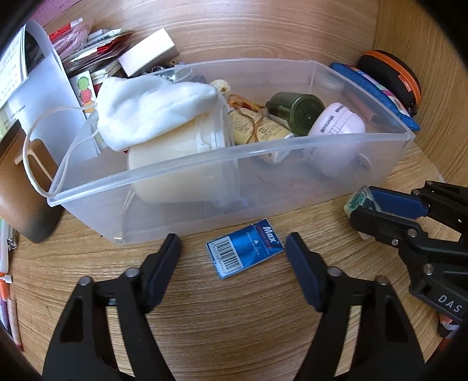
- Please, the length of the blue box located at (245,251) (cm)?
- Looks like 4.7 centimetres.
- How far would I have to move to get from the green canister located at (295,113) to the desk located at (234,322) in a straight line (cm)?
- That's roughly 16.4 centimetres.
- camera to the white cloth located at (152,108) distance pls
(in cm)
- Roughly 8.0 centimetres from the viewpoint.
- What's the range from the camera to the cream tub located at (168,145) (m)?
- I'd say 0.091 metres.
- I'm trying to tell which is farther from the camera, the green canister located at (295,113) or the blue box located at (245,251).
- The green canister is the more distant one.
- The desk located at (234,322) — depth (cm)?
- I'd estimate 9.0 centimetres.
